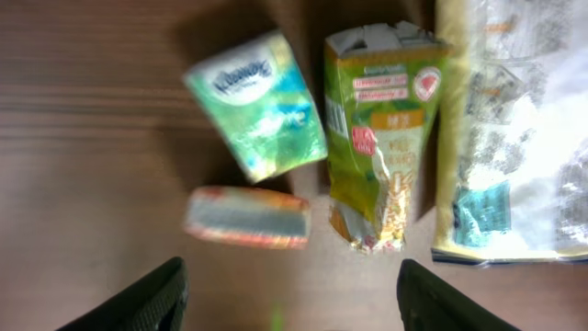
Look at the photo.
[request] What does the green packet at pixel 384,63 measure across?
[reply] Something like 0.056 m.
[request] For this image, determine the depth of the green packet at pixel 384,63.
[reply] Around 0.140 m.
[request] What gripper opening do I need for the teal tissue pack?
[reply] The teal tissue pack: about 0.055 m.
[request] So how far away from us is the teal tissue pack in this picture?
[reply] That's 0.155 m.
[request] Need to know how long the green packet at pixel 384,63 is before moving on.
[reply] close to 0.128 m
[request] What does the teal tissue pack measure lengthwise?
[reply] Around 0.078 m, longest side.
